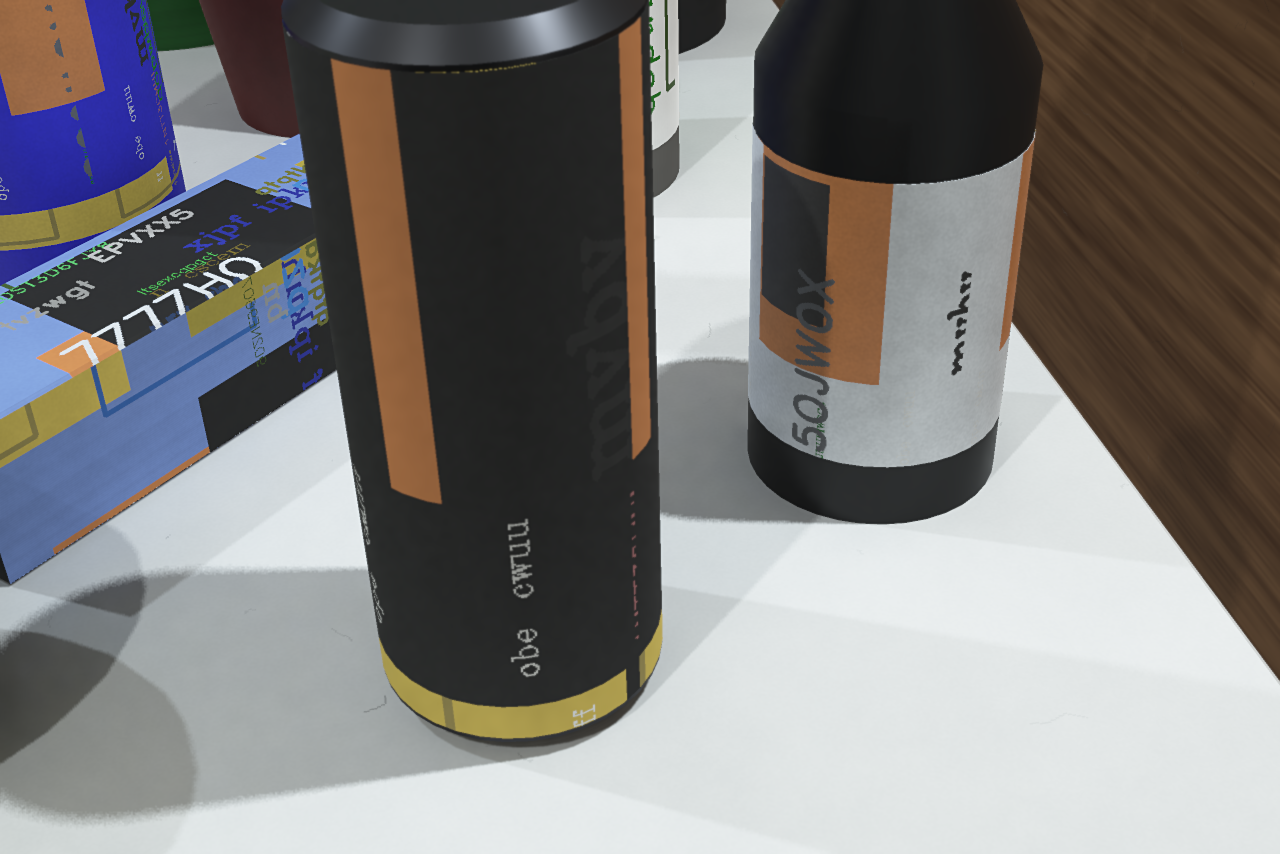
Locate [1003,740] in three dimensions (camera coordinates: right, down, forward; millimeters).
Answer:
(65, 56, 287)

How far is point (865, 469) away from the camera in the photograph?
1.085 feet

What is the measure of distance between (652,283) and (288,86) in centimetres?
27.0

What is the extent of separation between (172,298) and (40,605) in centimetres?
7.1

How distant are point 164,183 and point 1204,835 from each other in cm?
28.5

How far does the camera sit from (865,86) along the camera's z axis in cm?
28.6

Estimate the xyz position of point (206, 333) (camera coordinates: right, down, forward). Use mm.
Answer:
(-95, -20, 352)

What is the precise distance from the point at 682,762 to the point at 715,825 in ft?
0.05

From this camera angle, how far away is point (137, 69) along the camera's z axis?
38.7cm

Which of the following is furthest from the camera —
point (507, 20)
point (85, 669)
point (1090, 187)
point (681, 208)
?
point (1090, 187)

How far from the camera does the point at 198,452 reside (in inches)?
14.22

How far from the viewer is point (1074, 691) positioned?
0.30m

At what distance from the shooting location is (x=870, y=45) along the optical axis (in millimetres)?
286

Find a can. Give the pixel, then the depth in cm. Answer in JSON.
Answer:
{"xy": [493, 342], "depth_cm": 23.7}

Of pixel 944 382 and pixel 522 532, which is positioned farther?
pixel 944 382

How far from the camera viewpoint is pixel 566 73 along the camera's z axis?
21.8 cm

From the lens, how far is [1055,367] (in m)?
0.84

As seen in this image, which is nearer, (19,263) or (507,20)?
(507,20)
